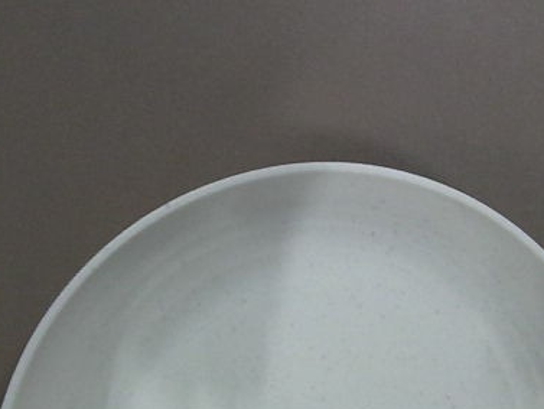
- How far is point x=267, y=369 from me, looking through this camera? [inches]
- ~8.8 in
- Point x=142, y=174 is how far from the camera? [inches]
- ~9.0 in
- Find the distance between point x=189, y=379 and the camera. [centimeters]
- ~22.0 cm
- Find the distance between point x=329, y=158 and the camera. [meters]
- ~0.233 m
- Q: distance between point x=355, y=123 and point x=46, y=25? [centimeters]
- ~11.0 cm
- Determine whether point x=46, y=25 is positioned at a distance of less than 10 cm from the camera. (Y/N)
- N
